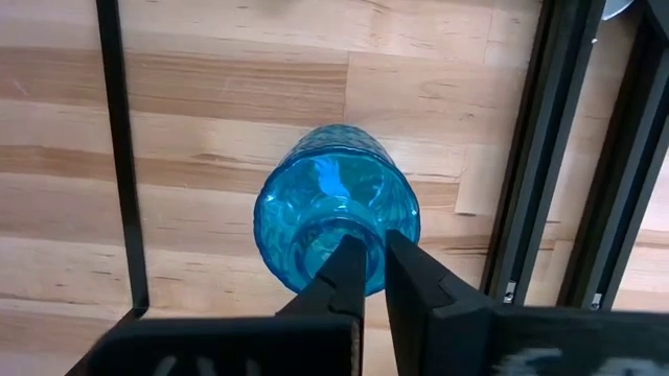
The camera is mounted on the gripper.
Input: what is the distance from camera to the point at (104, 77) minus the distance to the label-free blue vase at (335, 209)
Tell me briefly.
Output: By about 0.084 metres.
Input: Range to the point at (35, 194)? Answer in a sentence.
Output: Its depth is about 0.210 metres.
Input: how far the point at (35, 194) from the point at (104, 77)
Answer in a sentence.
Output: It comes to 0.089 metres.
Input: Give the 3D distance separating the label-free blue vase at (335, 209) and the point at (315, 242). Answer in a sentence.
Output: I get 0.012 metres.
Input: Distance of the point at (208, 305) from the lens? Answer in a sentence.
Output: Its depth is about 0.232 metres.
Input: Which is farther away in this picture, the point at (315, 242) or the point at (162, 216)? Tell me briefly.
Output: The point at (162, 216), by depth.
